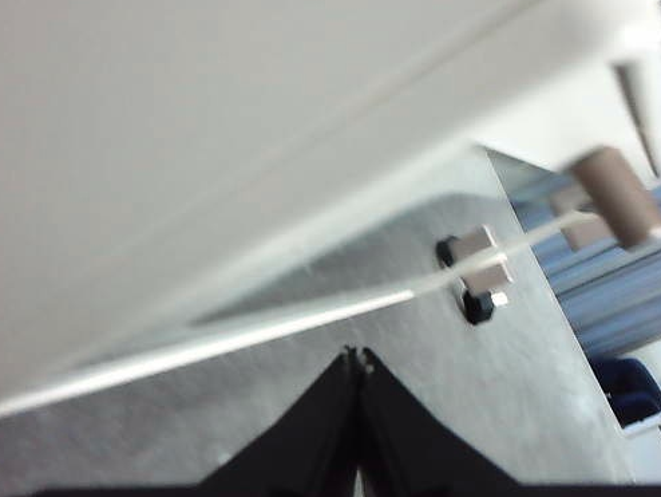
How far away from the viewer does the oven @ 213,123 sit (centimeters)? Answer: about 11.0cm
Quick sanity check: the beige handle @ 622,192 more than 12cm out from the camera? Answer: yes
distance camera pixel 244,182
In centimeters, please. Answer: about 10.8cm
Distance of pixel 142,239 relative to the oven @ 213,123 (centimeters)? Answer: about 2.7cm
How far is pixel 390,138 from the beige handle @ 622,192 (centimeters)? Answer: about 9.8cm
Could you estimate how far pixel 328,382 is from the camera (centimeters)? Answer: about 11.2cm
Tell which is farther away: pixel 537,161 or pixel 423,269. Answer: pixel 423,269
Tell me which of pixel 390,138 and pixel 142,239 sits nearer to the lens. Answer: pixel 390,138
